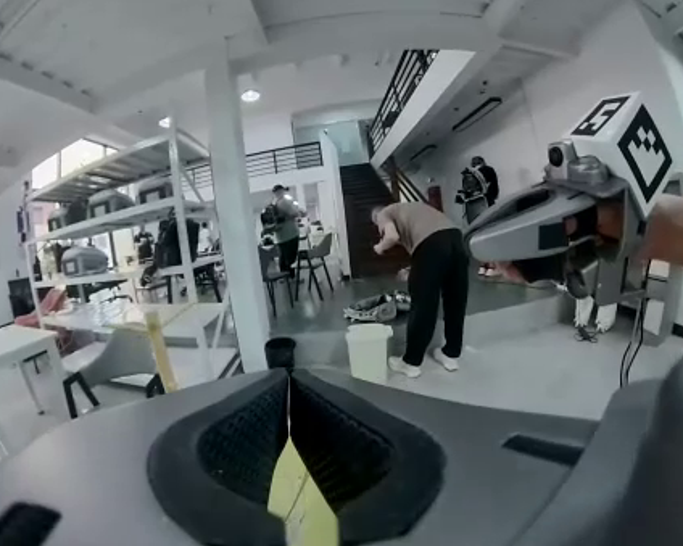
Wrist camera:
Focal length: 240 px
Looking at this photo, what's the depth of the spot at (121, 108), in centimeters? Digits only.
144.3
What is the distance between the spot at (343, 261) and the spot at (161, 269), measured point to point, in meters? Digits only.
2.898
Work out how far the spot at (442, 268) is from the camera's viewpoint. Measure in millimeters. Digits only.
1559
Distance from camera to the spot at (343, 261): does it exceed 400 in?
No
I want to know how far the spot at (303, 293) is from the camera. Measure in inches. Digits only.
126.8
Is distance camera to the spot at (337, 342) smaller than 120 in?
Yes
